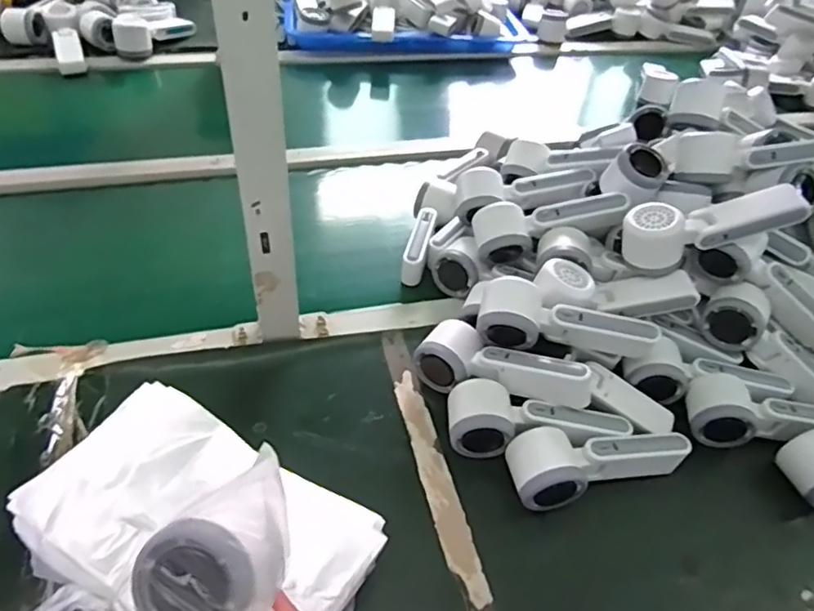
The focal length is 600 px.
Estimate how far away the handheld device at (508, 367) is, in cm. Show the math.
Edges: (414, 351), (592, 373)
Real size ≈ 17.2 cm
Size in the image = √((592 − 414)² + (373 − 351)²) = 179 px
Distance = focal length × real size / size in the image = 600 × 17.2 / 179 = 57.7 cm
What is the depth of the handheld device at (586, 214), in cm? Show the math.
Edges: (474, 239), (629, 200)
Real size ≈ 17.7 cm
Size in the image = √((629 − 474)² + (239 − 200)²) = 160 px
Distance = focal length × real size / size in the image = 600 × 17.7 / 160 = 66.4 cm
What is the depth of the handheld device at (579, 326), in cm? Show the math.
Edges: (482, 294), (649, 351)
Real size ≈ 17.1 cm
Size in the image = √((649 − 482)² + (351 − 294)²) = 176 px
Distance = focal length × real size / size in the image = 600 × 17.1 / 176 = 58.3 cm
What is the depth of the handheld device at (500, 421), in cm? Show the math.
Edges: (447, 420), (628, 421)
Real size ≈ 17.0 cm
Size in the image = √((628 − 447)² + (421 − 420)²) = 181 px
Distance = focal length × real size / size in the image = 600 × 17.0 / 181 = 56.4 cm
